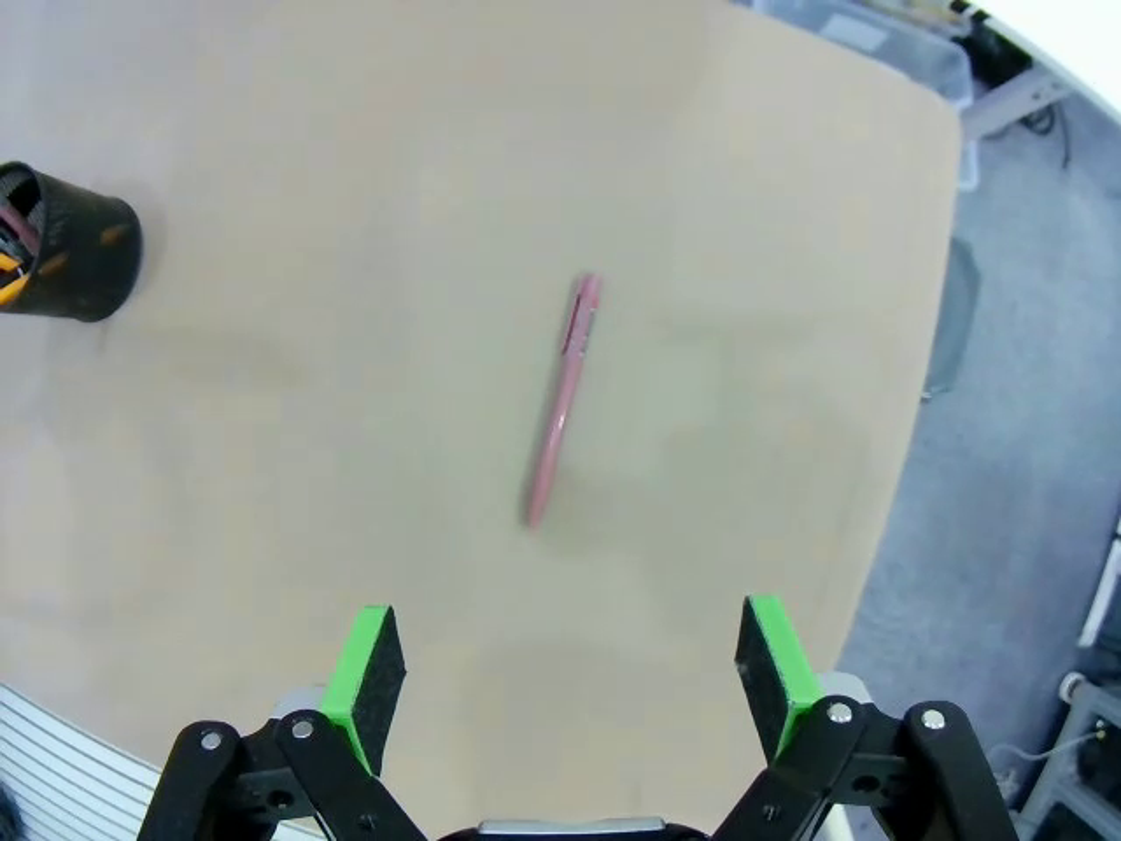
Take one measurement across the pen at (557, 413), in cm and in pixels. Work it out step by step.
Real size ≈ 13.9 cm
Opposite edges: (529, 524), (593, 273)
Apparent size = sqrt((593 - 529)^2 + (524 - 273)^2) = 259 px
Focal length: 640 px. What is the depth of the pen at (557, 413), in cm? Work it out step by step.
Distance from the camera = focal length * real size / apparent size = 640 * 13.9 / 259 = 34.3 cm
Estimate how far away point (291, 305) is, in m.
0.33
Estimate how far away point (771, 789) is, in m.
0.08
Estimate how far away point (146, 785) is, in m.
0.38
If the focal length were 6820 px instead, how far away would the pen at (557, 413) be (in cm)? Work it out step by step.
Distance from the camera = focal length * real size / apparent size = 6820 * 13.9 / 259 = 366.0 cm
